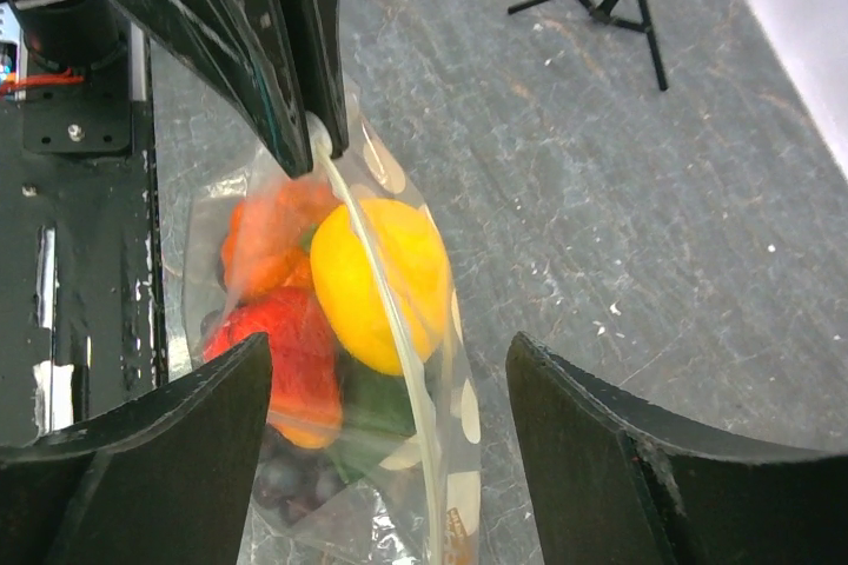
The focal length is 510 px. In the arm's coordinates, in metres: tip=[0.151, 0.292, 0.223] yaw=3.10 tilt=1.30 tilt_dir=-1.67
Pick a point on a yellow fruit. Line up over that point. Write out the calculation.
Yellow fruit: pixel (412, 250)
Going straight down, the gripper lands at: (348, 394)
Gap right in the image ≈ 0.019 m
Gap up in the image ≈ 0.053 m
Image right, in the arm's axes = (cos(yaw), sin(yaw)) = (cos(3.10), sin(3.10)) = (-0.999, 0.042)
Image up, in the arm's axes = (-sin(yaw), cos(yaw)) = (-0.042, -0.999)
Move = gap right × image right + gap up × image up = 0.019 × (-0.999, 0.042) + 0.053 × (-0.042, -0.999) = (-0.021, -0.052) m
New position = tip + move = (0.151, 0.292) + (-0.021, -0.052) = (0.130, 0.240) m
Distance to move = √((-0.021)² + (-0.052)²) = 0.056 m
Already lined up (within 0.02 m)? 0.056 ≥ 0.02, so no
